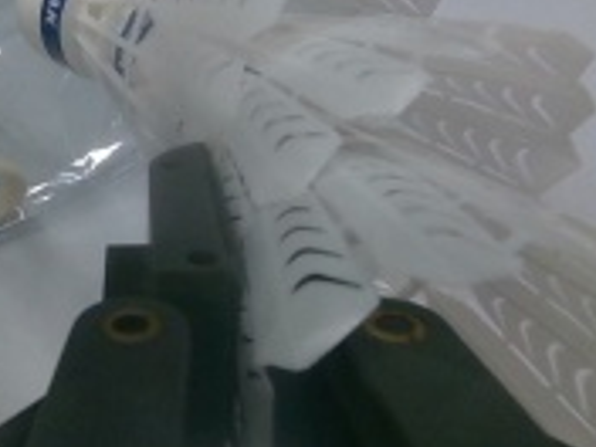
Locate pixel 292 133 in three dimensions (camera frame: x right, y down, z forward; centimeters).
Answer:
(-0.1, -1.3, 10.7)

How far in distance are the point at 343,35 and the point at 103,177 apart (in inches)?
7.15

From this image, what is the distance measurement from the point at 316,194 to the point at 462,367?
0.105 ft

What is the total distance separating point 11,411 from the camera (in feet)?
0.792

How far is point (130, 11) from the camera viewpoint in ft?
0.507

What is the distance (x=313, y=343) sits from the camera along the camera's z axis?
0.247 feet

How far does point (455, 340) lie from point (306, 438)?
0.018 meters

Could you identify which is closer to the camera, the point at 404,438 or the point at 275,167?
the point at 404,438

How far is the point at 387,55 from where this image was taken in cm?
13.0

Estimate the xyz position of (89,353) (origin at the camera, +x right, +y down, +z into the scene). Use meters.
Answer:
(-0.019, 0.012, 0.065)

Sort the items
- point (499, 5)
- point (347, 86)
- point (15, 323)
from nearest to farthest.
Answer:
point (347, 86)
point (15, 323)
point (499, 5)

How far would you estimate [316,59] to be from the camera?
0.127m

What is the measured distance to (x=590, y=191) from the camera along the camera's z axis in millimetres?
281

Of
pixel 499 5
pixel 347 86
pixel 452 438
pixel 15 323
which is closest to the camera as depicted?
pixel 452 438

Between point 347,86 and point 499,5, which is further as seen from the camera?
point 499,5

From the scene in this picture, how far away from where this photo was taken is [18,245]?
0.908 ft

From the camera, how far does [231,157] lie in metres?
0.108

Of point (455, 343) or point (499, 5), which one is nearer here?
point (455, 343)

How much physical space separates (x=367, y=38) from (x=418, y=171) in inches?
1.61

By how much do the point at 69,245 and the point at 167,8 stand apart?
0.495 feet

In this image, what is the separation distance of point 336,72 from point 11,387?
18.1 cm

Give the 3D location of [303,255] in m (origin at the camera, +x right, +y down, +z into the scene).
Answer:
(0.000, 0.003, 0.084)

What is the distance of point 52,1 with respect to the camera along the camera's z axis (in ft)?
0.538
